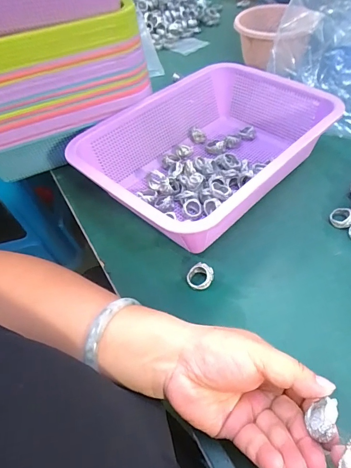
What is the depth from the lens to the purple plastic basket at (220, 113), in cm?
43.2
